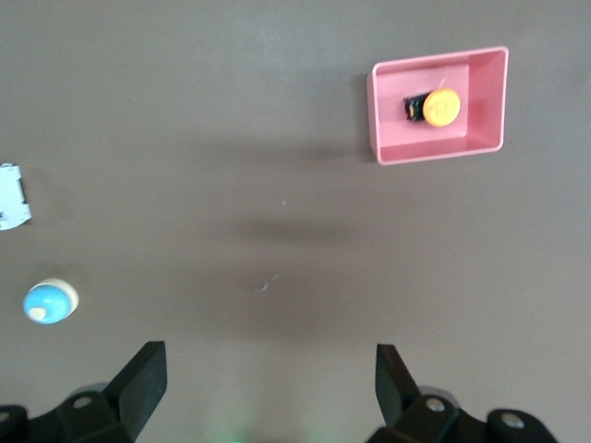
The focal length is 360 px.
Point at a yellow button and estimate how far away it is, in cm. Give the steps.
Location: (441, 103)
Endpoints: (423, 107), (459, 107)
Span in the image = 459 - 423 = 36 px
Real span: about 3.9 cm
Depth = focal length * real span / span in the image = 360 * 3.9 / 36 = 39.0 cm
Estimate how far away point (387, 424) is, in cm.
11.3
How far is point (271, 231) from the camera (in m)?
0.508
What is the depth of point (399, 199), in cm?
49.8
